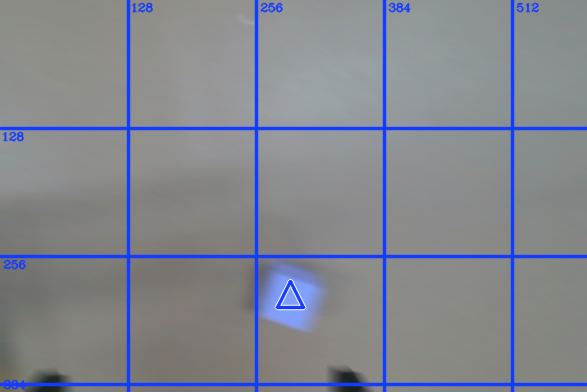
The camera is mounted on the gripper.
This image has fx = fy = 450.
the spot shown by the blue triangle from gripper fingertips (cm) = 40
